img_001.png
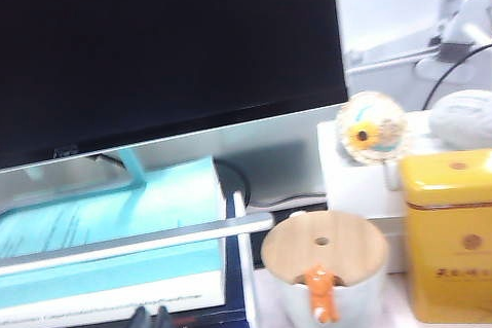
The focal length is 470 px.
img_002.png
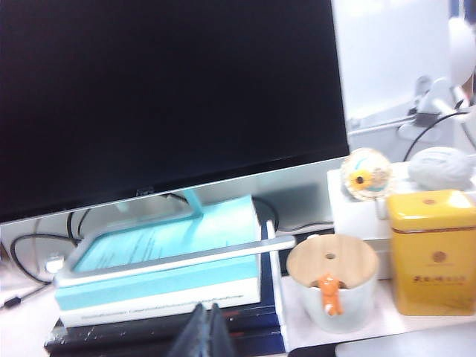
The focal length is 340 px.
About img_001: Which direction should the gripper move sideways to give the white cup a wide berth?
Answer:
Left.
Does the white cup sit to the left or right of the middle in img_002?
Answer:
Right.
